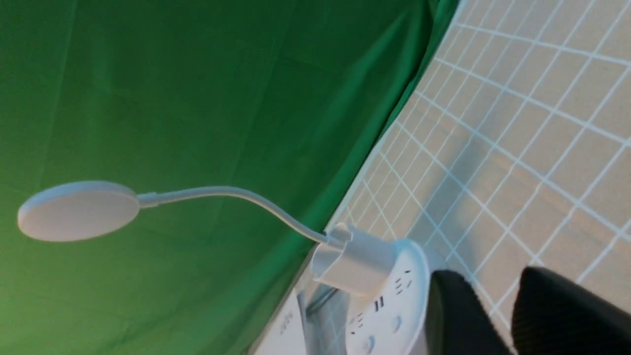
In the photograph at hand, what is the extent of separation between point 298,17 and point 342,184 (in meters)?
0.25

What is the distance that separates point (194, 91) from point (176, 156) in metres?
0.10

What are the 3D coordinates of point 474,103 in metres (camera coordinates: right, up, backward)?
(0.159, 0.087, -0.478)

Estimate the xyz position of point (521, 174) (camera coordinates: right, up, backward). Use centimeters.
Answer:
(16.3, 0.9, -37.2)

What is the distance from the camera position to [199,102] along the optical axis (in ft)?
2.04

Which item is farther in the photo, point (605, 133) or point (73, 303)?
point (73, 303)

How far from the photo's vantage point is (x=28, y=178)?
644mm

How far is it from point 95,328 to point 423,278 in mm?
615

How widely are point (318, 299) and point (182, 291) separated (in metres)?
0.25

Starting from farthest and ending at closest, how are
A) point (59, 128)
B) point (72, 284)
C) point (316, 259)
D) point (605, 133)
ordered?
point (72, 284), point (59, 128), point (316, 259), point (605, 133)

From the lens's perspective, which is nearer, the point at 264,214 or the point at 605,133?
the point at 605,133

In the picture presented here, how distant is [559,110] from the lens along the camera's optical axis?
14.29 inches

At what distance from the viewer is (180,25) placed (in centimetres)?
58.2

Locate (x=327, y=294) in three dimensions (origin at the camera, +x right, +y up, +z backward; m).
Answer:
(0.003, -0.148, -0.611)

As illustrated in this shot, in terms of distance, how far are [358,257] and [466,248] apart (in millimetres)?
97

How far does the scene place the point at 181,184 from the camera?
66.8 centimetres

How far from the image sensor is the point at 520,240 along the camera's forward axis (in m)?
0.34

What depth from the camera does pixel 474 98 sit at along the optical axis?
48.1 cm

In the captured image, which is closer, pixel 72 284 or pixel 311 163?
pixel 311 163

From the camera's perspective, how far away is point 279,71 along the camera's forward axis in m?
0.61

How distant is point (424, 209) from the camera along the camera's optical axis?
48.0 cm

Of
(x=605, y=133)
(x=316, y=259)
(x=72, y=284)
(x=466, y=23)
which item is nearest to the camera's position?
(x=605, y=133)

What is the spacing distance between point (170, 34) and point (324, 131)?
0.790 ft
